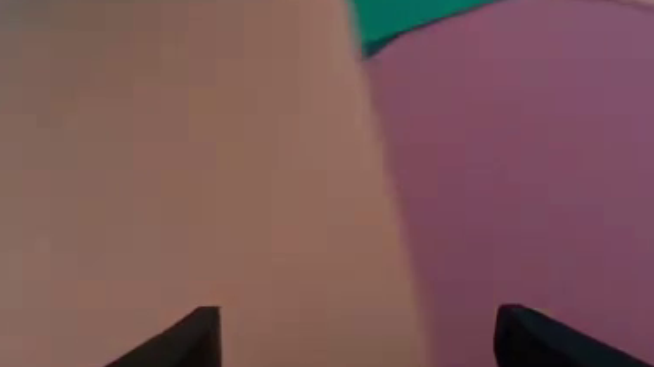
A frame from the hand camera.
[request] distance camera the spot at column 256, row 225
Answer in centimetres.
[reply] About 15.3cm from the camera.
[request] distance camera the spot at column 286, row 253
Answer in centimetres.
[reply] About 14.6cm from the camera.
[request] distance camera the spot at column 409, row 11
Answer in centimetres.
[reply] About 18.0cm from the camera.
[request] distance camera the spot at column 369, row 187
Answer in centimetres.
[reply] About 15.1cm from the camera.
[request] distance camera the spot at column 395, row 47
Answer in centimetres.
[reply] About 17.3cm from the camera.
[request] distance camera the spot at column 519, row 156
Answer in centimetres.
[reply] About 14.7cm from the camera.
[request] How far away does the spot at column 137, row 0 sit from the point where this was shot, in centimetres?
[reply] It's roughly 21.0cm from the lens.
